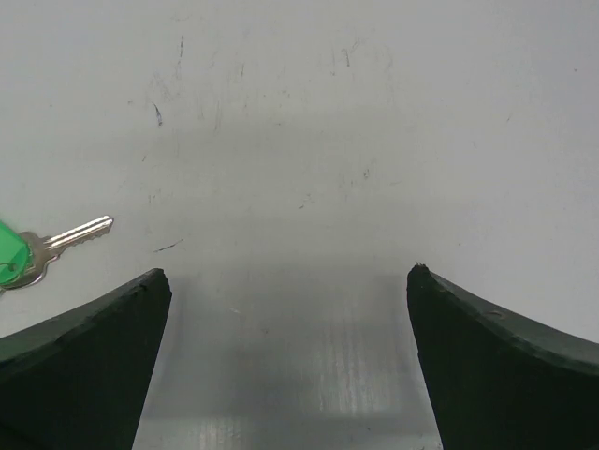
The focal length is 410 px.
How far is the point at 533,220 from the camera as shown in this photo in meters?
0.189

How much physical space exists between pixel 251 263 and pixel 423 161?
0.096m

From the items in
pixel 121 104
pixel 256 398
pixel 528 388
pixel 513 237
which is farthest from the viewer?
pixel 121 104

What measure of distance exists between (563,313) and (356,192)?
0.104m

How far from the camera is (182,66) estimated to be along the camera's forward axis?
0.214m

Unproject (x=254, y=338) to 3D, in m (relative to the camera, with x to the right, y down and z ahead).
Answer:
(-0.019, 0.048, 0.171)

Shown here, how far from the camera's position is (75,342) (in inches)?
3.28

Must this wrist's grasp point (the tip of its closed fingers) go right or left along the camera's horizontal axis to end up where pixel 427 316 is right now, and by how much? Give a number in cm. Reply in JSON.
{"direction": "right", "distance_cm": 4.5}

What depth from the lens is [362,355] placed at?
169 millimetres

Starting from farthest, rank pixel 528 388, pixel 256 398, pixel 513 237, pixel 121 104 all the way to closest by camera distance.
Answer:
pixel 121 104 > pixel 513 237 > pixel 256 398 > pixel 528 388

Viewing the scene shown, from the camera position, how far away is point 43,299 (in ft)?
0.564

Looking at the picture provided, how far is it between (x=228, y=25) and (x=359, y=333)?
17.6 centimetres

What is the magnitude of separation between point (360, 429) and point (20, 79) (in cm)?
24.3

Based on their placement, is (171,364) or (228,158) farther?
(228,158)

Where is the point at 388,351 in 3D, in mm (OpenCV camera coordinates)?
(38, 53, 170)

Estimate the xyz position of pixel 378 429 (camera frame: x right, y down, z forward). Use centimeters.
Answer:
(3.1, 8.1, 16.0)

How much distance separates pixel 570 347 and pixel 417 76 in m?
0.167

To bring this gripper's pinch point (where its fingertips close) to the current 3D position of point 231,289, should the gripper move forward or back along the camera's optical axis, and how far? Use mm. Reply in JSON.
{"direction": "forward", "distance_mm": 29}

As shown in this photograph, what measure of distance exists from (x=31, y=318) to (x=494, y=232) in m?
0.209

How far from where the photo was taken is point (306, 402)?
0.163 metres

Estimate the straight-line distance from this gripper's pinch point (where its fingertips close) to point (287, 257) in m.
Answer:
0.034

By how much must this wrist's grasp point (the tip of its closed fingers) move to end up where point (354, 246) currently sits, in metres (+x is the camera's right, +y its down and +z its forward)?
(0.029, -0.010, 0.035)

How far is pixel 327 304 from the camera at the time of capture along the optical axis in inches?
6.94

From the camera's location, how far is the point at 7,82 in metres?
0.212

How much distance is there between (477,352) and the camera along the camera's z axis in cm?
9.4

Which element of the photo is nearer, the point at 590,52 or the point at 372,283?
the point at 372,283

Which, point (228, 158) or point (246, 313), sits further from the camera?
point (228, 158)
